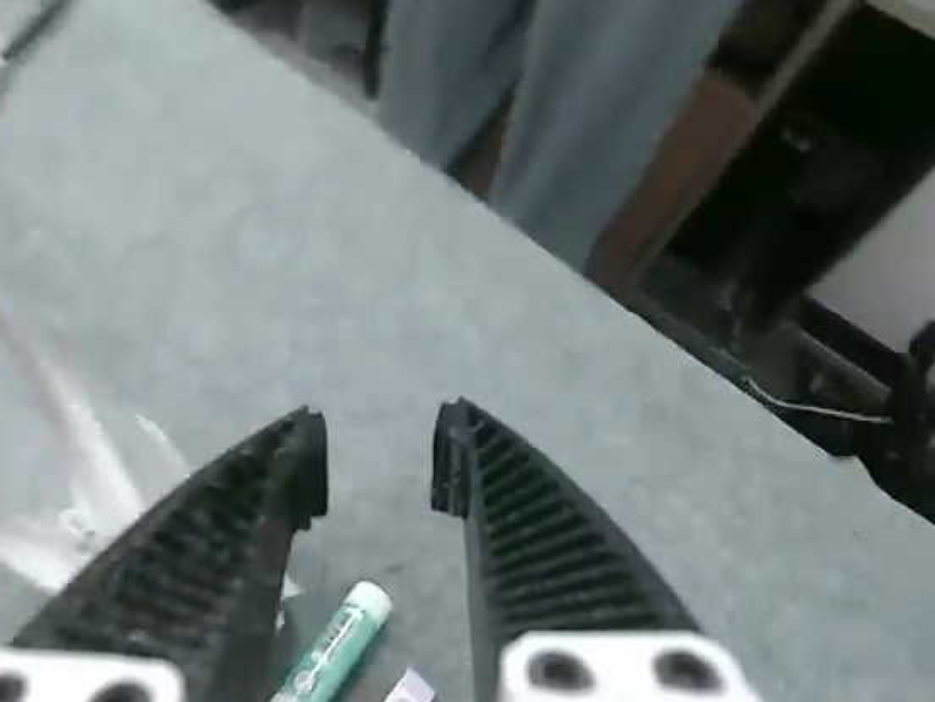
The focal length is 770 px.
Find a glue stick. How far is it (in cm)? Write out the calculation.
Position in the image: (332, 651)
Endpoints: (311, 646), (347, 672)
Size in pixels = √((347 − 311)² + (672 − 646)²) = 44 px
True size ≈ 1.9 cm
Distance = focal length × true size ÷ size in pixels = 770 × 1.9 ÷ 44 = 33.2 cm
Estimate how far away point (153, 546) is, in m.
0.095
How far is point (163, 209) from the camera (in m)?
0.469
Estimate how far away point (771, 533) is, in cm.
43.8
